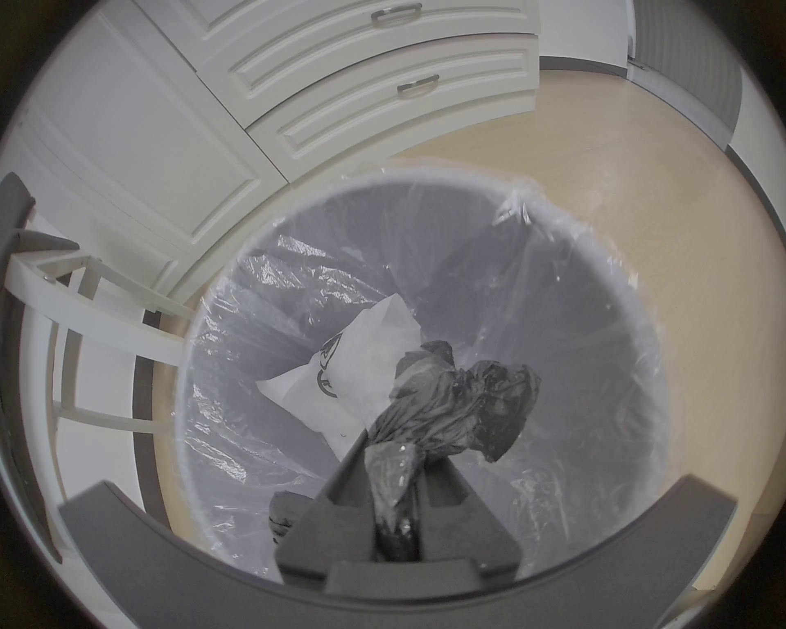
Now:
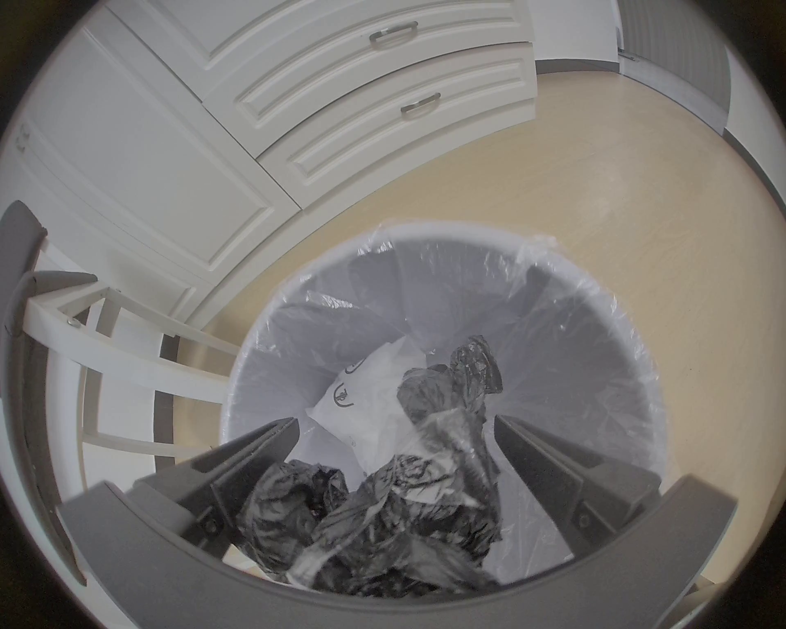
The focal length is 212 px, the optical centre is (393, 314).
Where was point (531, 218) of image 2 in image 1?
hidden
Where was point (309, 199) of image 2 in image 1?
[297, 173]
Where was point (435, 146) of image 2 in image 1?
[431, 128]
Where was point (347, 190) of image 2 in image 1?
[338, 166]
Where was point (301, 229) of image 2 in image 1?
[288, 204]
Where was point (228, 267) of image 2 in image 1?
[210, 241]
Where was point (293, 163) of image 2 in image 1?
[284, 135]
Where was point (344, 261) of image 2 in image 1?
[321, 205]
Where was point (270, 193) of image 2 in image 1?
[257, 165]
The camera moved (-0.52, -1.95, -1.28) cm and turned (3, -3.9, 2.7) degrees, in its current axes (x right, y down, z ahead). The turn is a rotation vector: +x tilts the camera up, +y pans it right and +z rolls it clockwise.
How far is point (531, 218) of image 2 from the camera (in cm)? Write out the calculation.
Same point in image 1: hidden, so can't triangulate
Estimated depth ≈ 34.1 cm
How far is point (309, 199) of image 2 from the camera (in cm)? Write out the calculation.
Same point in image 1: (297, 173)
Lens distortion: too large to triangulate
Estimated depth ≈ 50.6 cm
